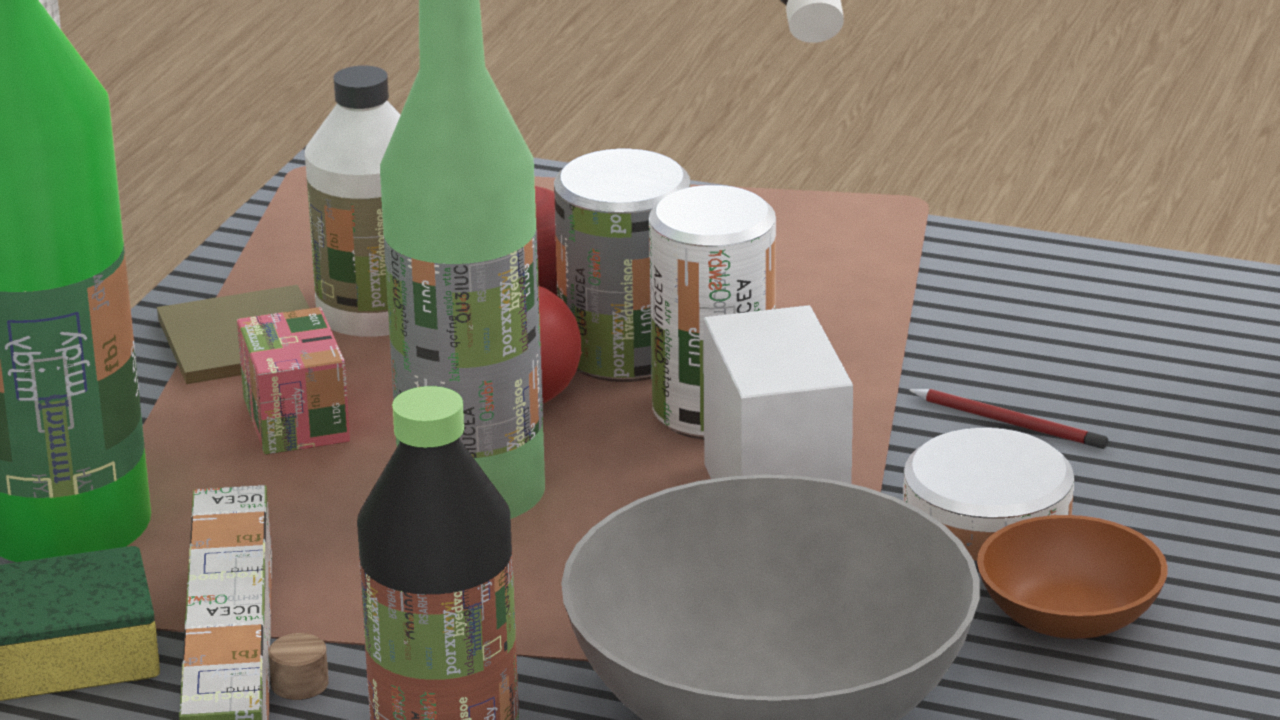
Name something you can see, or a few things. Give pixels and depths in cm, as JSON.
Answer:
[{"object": "can", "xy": [987, 482], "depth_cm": 163.7}]

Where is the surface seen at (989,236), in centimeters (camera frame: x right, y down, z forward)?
(20.8, -7.4, 195.5)

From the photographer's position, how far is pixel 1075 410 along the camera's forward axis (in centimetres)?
176.9

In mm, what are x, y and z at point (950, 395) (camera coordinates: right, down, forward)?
(168, 19, 1772)

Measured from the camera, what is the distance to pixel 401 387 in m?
1.654

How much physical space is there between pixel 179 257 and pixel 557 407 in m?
1.567

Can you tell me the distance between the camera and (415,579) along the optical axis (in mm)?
1409

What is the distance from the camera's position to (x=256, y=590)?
1547mm

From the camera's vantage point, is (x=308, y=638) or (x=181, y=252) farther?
(x=181, y=252)

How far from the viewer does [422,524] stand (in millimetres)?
1403

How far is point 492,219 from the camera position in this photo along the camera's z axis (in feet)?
5.231

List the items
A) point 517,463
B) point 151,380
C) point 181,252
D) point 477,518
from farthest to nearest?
point 181,252
point 151,380
point 517,463
point 477,518

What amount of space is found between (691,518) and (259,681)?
0.229 metres

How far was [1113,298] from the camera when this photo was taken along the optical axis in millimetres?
1883

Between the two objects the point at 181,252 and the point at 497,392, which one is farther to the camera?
the point at 181,252

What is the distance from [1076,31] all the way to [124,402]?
2286 millimetres

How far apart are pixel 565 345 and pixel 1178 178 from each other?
1.770 metres

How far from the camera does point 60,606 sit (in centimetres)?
154.5
